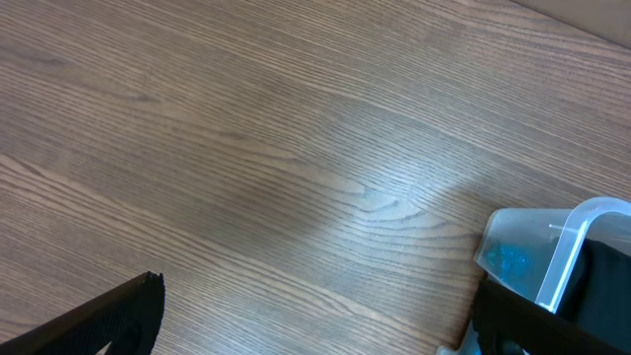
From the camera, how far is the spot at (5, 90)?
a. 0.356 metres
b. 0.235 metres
a
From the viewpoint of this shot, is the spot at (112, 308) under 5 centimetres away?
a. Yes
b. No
b
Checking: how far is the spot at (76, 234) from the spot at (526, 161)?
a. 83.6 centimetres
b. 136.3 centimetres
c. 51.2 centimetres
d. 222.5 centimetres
c
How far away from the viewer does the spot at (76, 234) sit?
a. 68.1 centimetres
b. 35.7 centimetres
b
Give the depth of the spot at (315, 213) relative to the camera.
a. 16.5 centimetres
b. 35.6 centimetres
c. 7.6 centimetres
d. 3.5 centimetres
b
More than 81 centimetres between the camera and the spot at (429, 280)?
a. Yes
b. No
b
